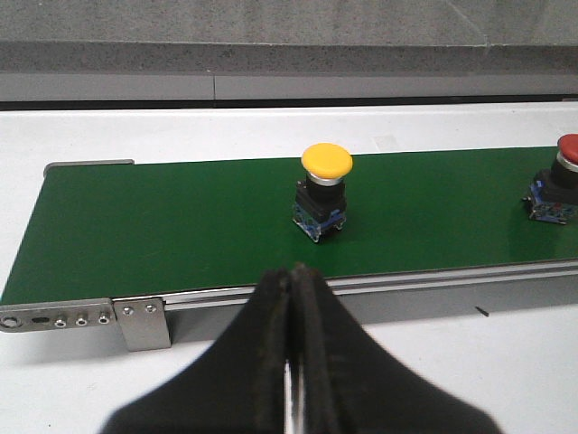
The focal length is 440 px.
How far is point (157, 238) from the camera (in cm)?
35.8
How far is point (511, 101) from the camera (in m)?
0.706
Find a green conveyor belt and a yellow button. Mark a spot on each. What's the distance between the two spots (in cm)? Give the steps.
Green conveyor belt: at (141, 230), depth ≈ 36.3 cm
Yellow button: at (326, 160), depth ≈ 33.3 cm
Difference in the image plane ≈ 15.8 cm
Depth difference = 36.3 - 33.3 = 3.0 cm
Total distance = √(difference in the image plane² + depth difference²) = √(15.8² + 3.0²) = 16.1 cm
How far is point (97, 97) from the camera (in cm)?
59.0
